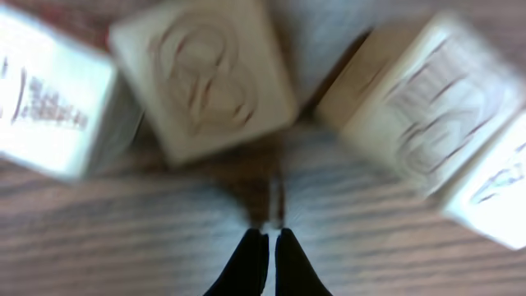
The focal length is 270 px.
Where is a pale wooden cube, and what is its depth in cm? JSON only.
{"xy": [426, 93], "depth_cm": 5.6}
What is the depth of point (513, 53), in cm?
8.3
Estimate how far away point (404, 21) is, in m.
0.079
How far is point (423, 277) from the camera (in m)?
0.115
